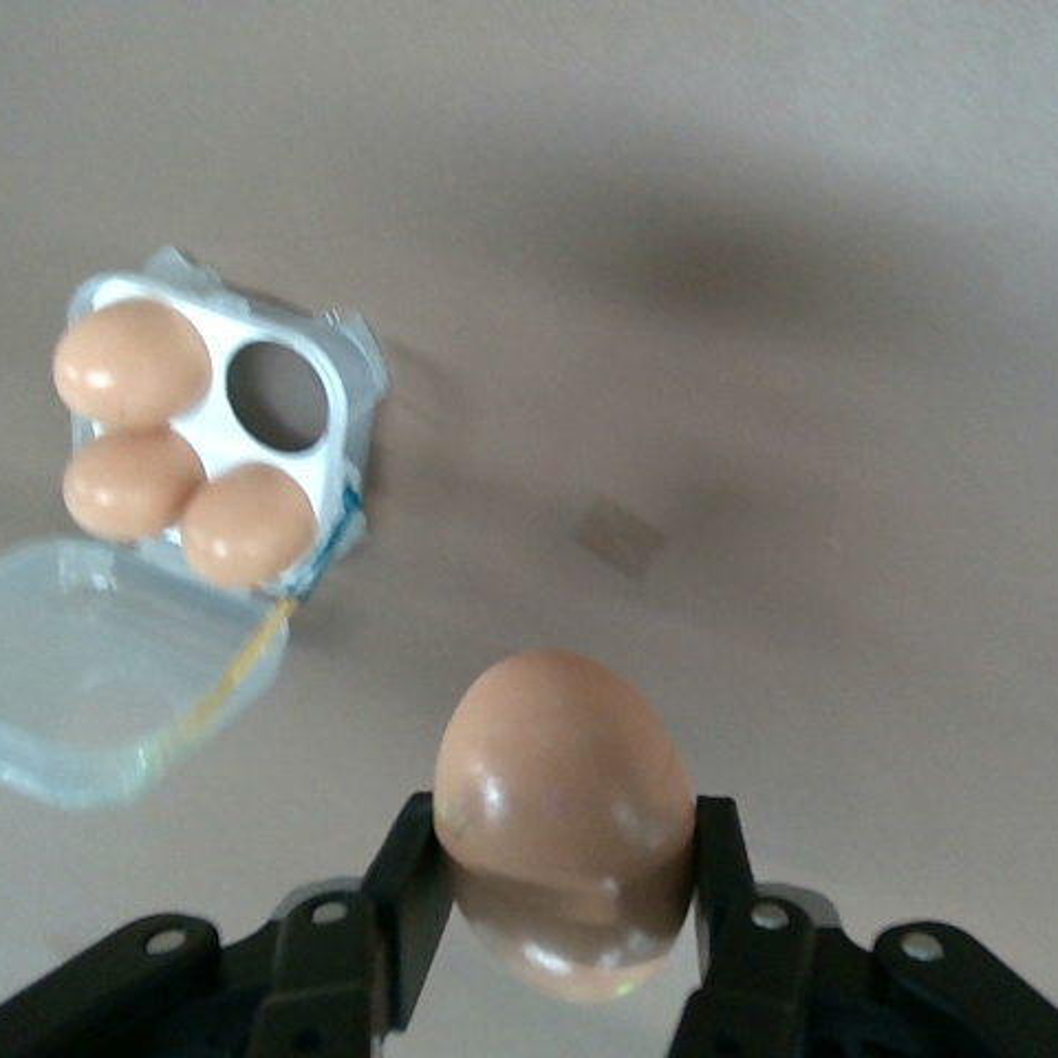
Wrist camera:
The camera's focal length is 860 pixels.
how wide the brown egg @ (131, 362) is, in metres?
0.047 m
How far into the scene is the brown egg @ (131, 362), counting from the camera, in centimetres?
27.8 cm
